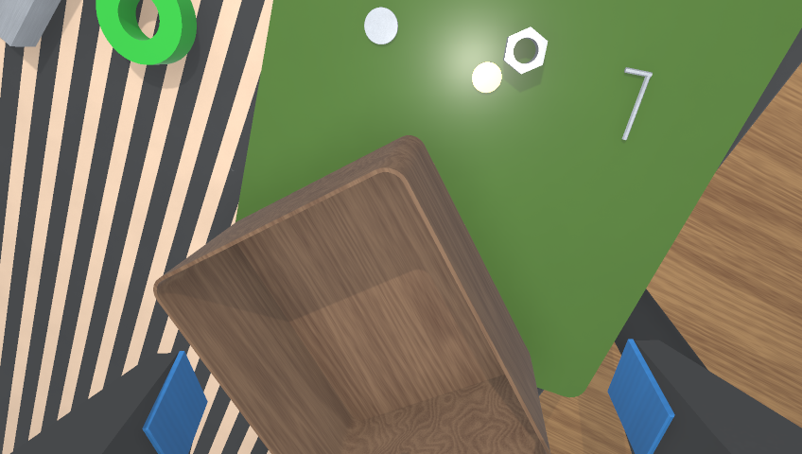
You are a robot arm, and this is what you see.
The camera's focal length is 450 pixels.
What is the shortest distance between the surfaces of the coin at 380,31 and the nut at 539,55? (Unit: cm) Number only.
7.6
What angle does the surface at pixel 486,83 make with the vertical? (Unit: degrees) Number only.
90
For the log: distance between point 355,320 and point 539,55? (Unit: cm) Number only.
26.2
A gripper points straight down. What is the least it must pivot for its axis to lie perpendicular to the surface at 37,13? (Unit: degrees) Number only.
90
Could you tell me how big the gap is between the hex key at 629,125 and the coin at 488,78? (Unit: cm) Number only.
8.2
